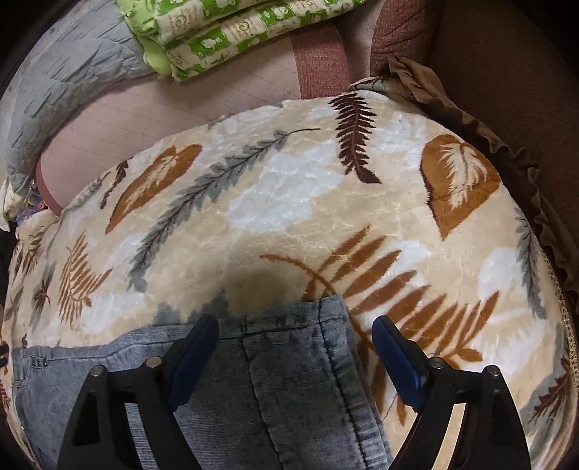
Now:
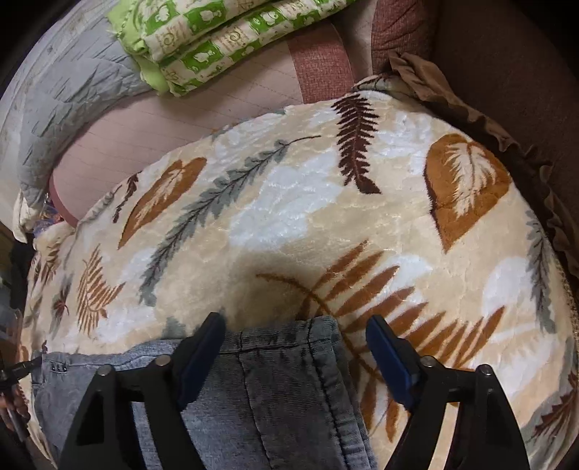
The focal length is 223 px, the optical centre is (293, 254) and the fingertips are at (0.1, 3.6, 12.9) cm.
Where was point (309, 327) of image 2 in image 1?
[319, 306]
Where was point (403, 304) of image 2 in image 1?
[407, 286]
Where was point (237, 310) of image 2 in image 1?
[239, 292]
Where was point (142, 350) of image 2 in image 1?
[132, 338]
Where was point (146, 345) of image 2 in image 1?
[136, 332]
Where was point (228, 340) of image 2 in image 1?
[229, 324]
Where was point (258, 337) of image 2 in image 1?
[264, 319]
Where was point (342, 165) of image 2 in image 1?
[342, 156]
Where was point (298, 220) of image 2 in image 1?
[302, 203]
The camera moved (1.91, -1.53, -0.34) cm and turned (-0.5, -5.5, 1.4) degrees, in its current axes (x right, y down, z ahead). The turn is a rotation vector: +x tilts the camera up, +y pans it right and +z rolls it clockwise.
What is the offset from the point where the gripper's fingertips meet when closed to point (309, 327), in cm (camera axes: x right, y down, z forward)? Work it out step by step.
In image 1: (319, 306)
Lens distortion: small
With the camera's turn undone = (319, 306) rotated by (0.5, 5.5, -1.4) degrees = (342, 304)
Parallax in x = 342 - 309 = 33 px
Pixels from centre = 342 - 293 = 49 px
Depth = (focal length · move right - pixels from centre · move ahead) / parallax = (223 · 1.91 - 49 · (-0.34)) / 33 = (425.93 - (-16.66)) / 33 = 442.59 / 33 = 13.4 cm
Right of the camera = (x - centre x) · depth / focal length = (309 - 293) · 13.4 / 223 = 1.0 cm
Down from the camera = (y - centre y) · depth / focal length = (327 - 254) · 13.4 / 223 = 4.4 cm
From the fingertips = (right, down, depth) - fingertips = (1.0, 4.4, 13.4) - (0.1, 3.6, 12.9) = (0.9, 0.8, 0.5) cm
If I closed now, would that point be between the fingertips? yes
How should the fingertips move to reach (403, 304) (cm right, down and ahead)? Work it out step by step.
In image 1: (407, 286)
Lens distortion: significant, but it mostly cancels in the depth
With the camera's turn undone = (407, 286) rotated by (0.5, 5.5, -1.4) degrees = (436, 283)
Parallax in x = 436 - 403 = 33 px
Pixels from centre = 436 - 293 = 143 px
Depth = (focal length · move right - pixels from centre · move ahead) / parallax = (223 · 1.91 - 143 · (-0.34)) / 33 = (425.93 - (-48.62)) / 33 = 474.55 / 33 = 14.4 cm
Right of the camera ≈ 7.9 cm
Down from the camera ≈ 3.6 cm
From the fingertips = (right, down, depth) - fingertips = (7.9, 3.6, 14.4) - (0.1, 3.6, 12.9) = (7.8, 0.0, 1.5) cm
If I closed now, would that point be between the fingertips? no
